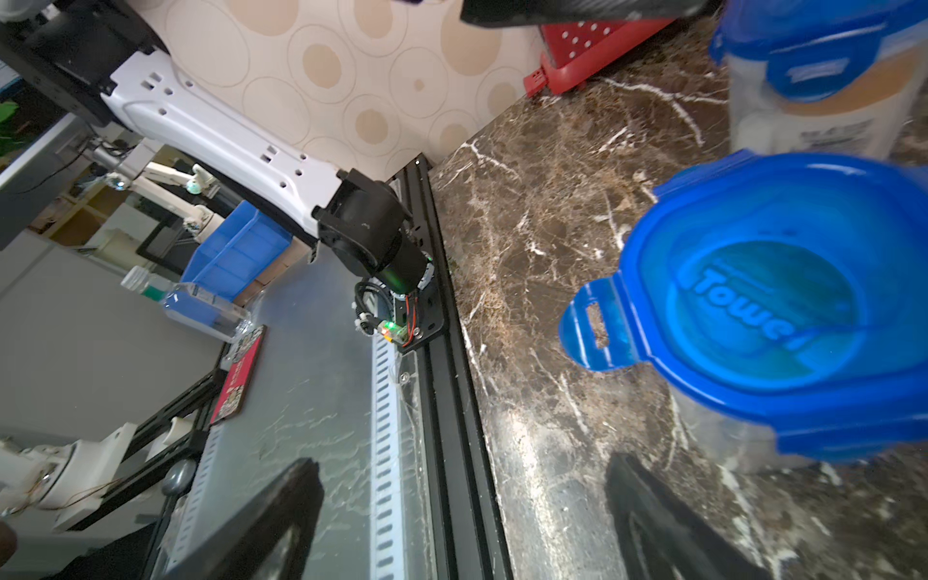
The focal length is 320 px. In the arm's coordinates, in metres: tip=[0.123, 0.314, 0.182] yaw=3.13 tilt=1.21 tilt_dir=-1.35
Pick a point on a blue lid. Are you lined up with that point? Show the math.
Blue lid: at (768, 284)
Going straight down, the gripper lands at: (604, 527)
Offset right in the picture ≈ 0.094 m
Offset up in the picture ≈ 0.044 m
Picture right, in the arm's axes = (cos(yaw), sin(yaw)) = (cos(3.13), sin(3.13)) = (-1.000, 0.012)
Picture up, in the arm's axes = (-sin(yaw), cos(yaw)) = (-0.012, -1.000)
Move = offset right × picture right + offset up × picture up = 0.094 × (-1.000, 0.012) + 0.044 × (-0.012, -1.000) = (-0.095, -0.043) m
Target = tip + move = (0.123, 0.314) + (-0.095, -0.043) = (0.028, 0.271) m
Distance to move = √((-0.095)² + (-0.043)²) = 0.104 m
Lined up (within 0.02 m)? 0.104 ≥ 0.02, so no
